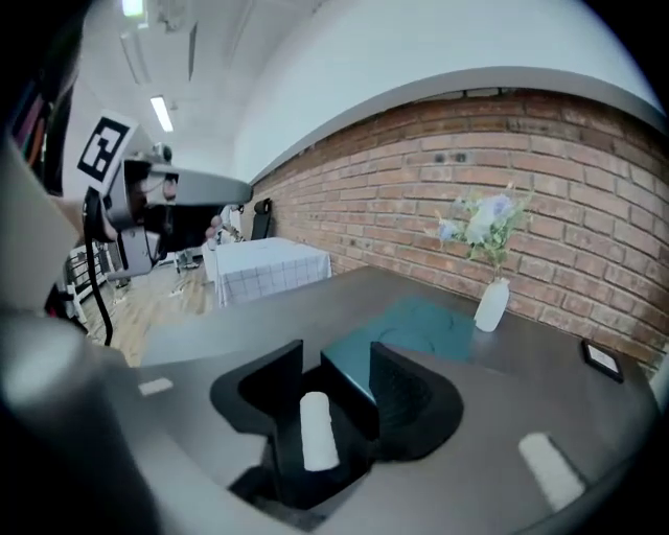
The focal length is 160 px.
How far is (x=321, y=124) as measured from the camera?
0.602 meters

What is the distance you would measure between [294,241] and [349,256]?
61.2cm

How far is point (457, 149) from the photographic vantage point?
0.358 meters

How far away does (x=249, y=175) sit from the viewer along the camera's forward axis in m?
1.669

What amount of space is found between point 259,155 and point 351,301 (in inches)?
66.41

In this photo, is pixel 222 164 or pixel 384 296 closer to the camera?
pixel 384 296

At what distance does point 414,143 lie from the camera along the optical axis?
45.4cm

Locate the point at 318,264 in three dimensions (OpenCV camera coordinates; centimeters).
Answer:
(-10.9, -0.2, 91.4)

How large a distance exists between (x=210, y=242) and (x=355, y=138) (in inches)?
85.93

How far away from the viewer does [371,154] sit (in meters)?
0.599

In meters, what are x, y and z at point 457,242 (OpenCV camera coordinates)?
(0.388, -0.072, 0.435)

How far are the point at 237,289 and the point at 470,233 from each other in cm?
82.0

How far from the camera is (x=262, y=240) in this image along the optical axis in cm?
129.1

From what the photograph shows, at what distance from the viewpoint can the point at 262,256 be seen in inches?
33.08

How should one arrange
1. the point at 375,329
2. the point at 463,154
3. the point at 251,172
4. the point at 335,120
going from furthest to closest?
the point at 251,172 > the point at 335,120 > the point at 463,154 > the point at 375,329

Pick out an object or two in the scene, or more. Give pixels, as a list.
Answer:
- small white roll (317, 427)

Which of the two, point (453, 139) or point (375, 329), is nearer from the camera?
point (375, 329)

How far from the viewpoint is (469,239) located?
26.4cm
